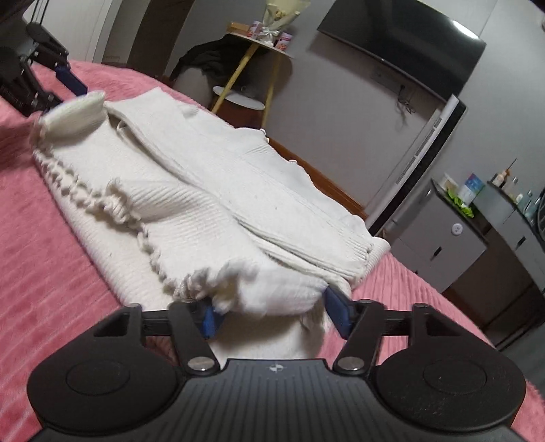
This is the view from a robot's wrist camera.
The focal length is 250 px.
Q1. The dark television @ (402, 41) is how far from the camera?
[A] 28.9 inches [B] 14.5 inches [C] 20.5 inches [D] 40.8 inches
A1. D

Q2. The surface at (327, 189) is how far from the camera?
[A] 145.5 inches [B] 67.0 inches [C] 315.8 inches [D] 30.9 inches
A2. B

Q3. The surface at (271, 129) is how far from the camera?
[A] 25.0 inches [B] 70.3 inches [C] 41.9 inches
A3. B

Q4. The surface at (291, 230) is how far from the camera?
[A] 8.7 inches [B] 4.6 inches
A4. A

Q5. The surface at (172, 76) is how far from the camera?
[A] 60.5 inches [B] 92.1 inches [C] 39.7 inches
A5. A

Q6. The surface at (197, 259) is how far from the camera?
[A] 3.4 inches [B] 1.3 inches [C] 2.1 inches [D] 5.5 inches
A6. D

